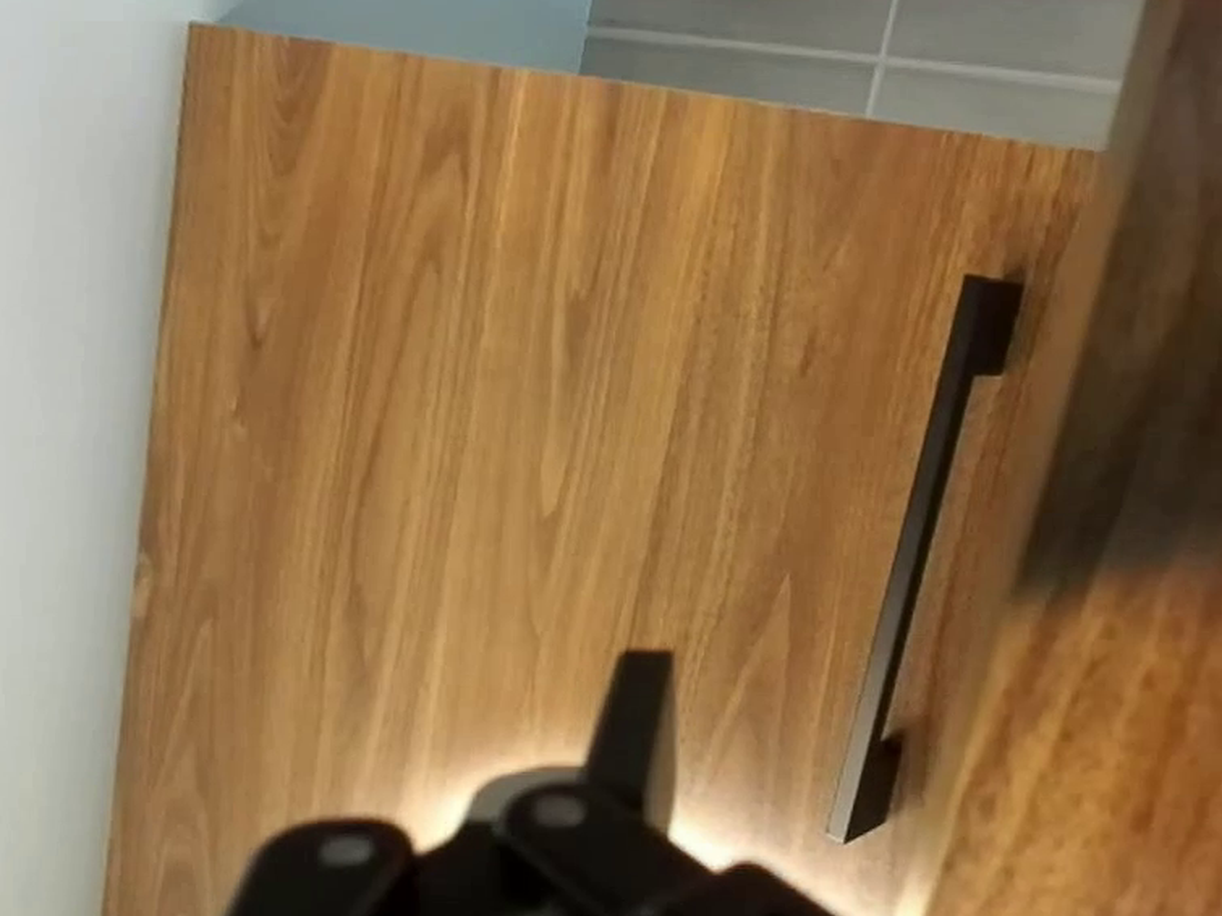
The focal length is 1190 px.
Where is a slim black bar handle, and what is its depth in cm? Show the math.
Location: (920, 552)
Edge pixels: (855, 840), (995, 278)
Apparent span = √((995 - 855)² + (840 - 278)²) = 579 px
Physical span ≈ 21.8 cm
Distance = focal length × physical span / apparent span = 1190 × 21.8 / 579 = 44.8 cm
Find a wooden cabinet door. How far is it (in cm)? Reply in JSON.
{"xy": [500, 453], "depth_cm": 58.1}
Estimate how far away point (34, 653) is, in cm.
71.7
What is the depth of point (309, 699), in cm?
67.4
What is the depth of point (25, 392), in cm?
66.5
